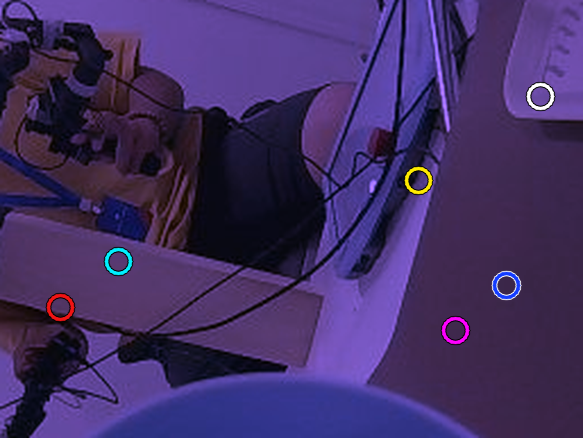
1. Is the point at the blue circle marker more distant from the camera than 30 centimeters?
yes
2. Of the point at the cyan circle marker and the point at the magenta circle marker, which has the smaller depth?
point at the magenta circle marker
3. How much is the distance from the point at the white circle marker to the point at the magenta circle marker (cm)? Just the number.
13.6
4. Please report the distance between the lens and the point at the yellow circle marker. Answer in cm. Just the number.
102.3
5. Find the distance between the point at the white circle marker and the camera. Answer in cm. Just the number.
52.7
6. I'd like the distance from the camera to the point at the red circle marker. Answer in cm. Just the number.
122.7
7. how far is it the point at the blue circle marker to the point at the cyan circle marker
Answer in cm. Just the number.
76.9
